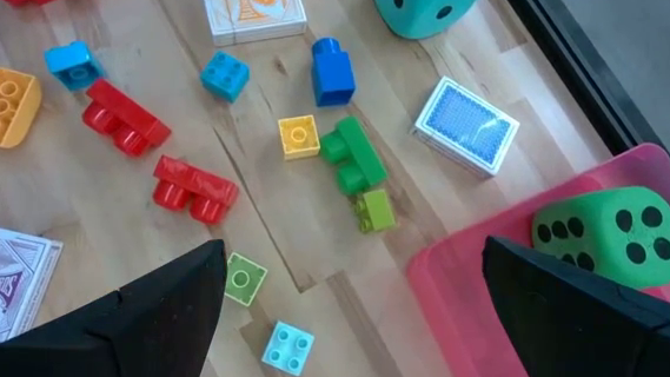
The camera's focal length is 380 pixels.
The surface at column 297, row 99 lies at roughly 37.0 cm from the camera.
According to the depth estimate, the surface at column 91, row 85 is 34.0 cm from the camera.
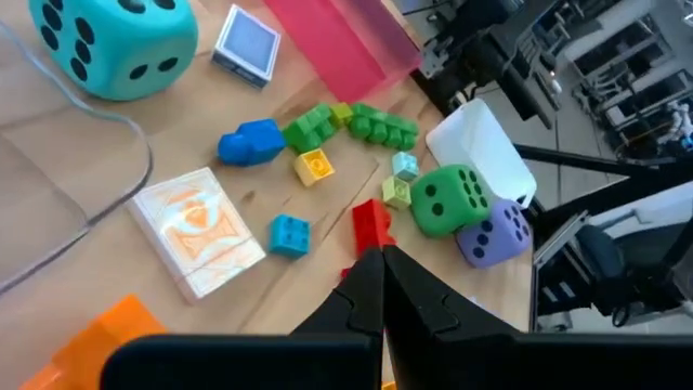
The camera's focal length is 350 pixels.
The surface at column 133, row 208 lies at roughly 25.2 cm from the camera.
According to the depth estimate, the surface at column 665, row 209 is 215.5 cm from the camera.
